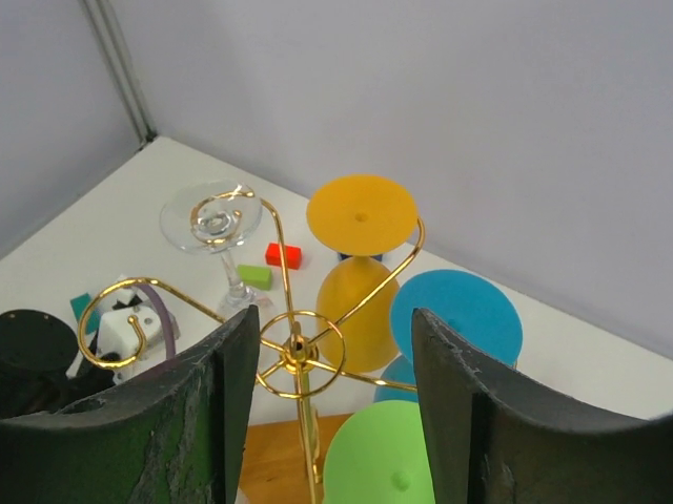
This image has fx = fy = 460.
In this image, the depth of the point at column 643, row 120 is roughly 44.8 cm.
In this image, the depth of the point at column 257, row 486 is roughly 50.2 cm.
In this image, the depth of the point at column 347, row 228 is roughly 30.3 cm.
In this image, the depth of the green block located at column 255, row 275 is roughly 66.8 cm.
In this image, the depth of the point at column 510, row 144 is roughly 54.5 cm.
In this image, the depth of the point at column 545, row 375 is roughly 60.2 cm.
